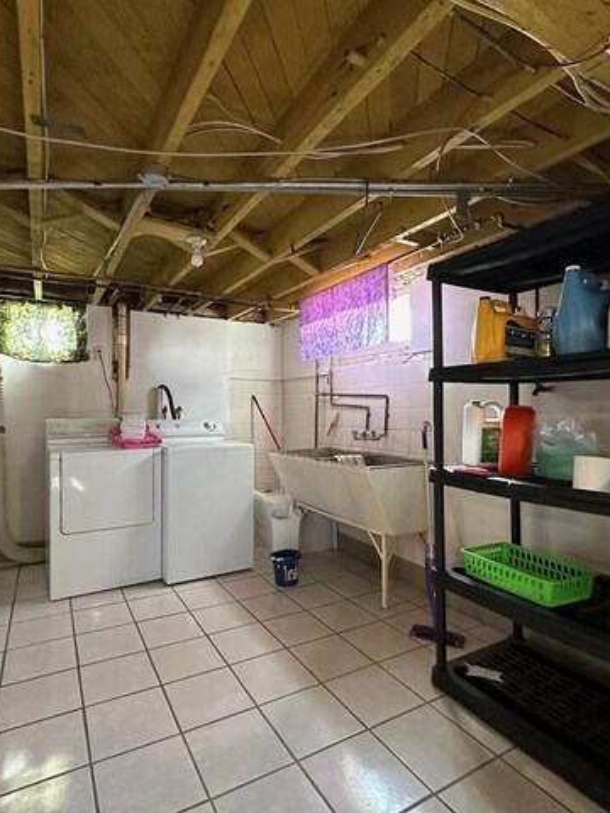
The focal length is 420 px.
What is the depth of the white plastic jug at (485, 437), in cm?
196.6
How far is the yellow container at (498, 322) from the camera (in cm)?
174.8
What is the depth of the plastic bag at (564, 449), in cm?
165.5
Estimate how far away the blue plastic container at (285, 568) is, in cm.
289.6
